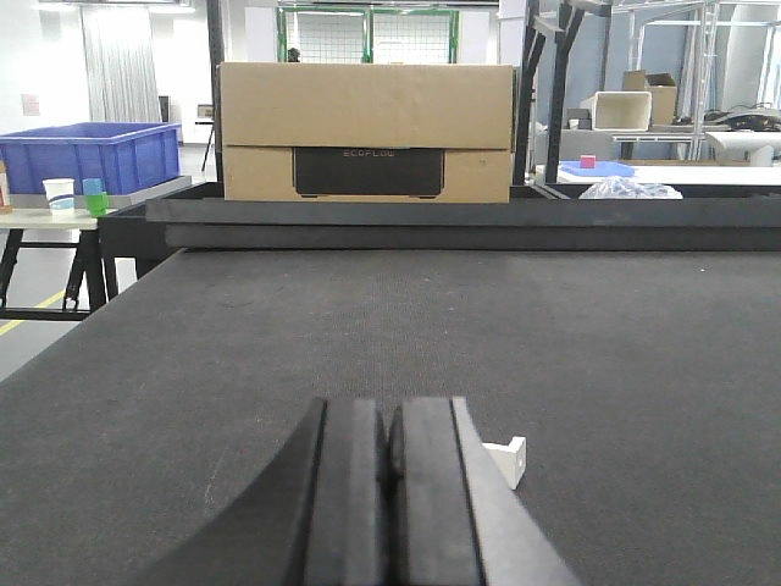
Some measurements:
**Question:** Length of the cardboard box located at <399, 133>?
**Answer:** About 46 centimeters.

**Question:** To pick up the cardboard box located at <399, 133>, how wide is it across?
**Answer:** About 21 centimeters.

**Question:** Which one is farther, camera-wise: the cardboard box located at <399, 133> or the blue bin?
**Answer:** The blue bin.

